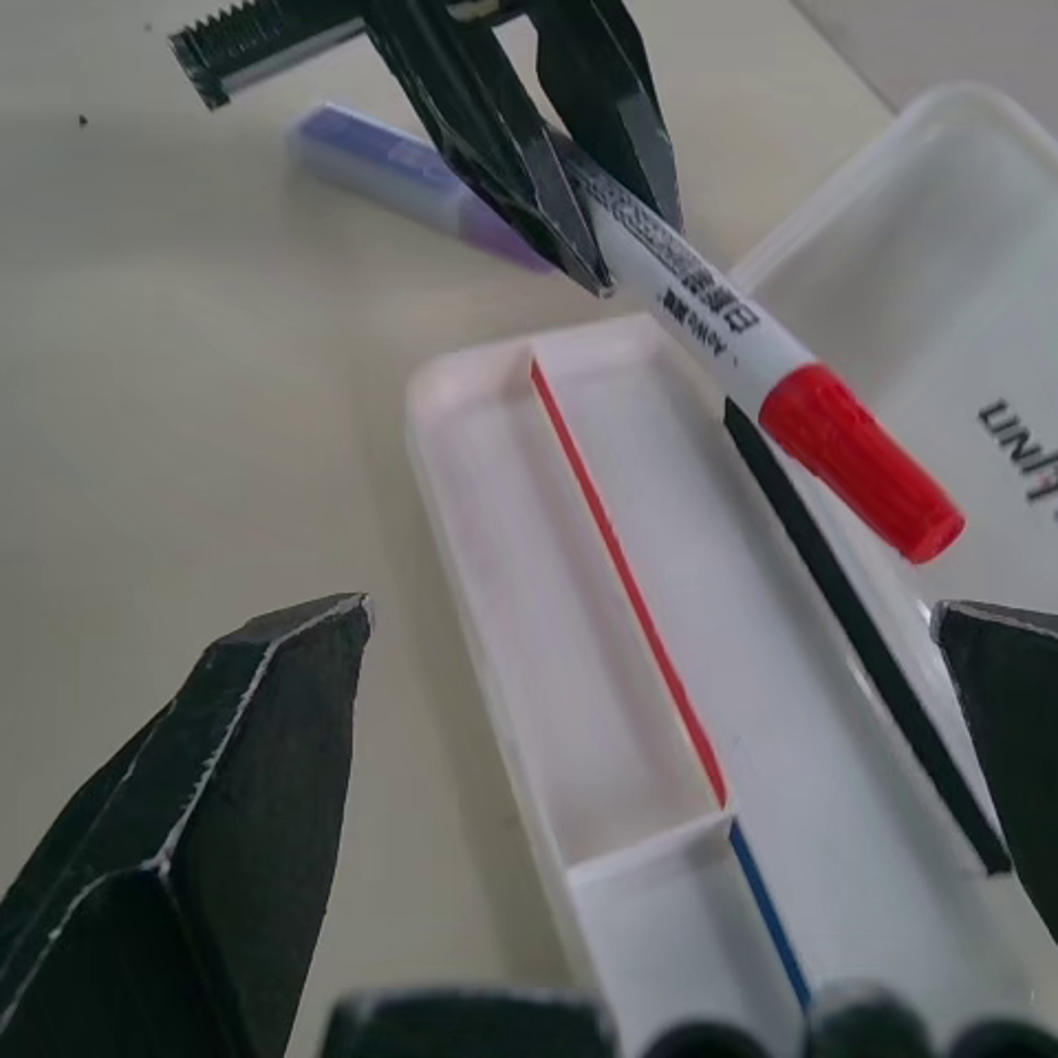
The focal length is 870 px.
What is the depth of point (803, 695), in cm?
19.4
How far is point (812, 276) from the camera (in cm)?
23.0
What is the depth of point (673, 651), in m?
0.201
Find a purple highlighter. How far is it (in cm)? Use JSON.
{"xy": [371, 159], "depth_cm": 28.4}
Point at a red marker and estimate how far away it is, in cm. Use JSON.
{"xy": [763, 369], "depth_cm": 15.3}
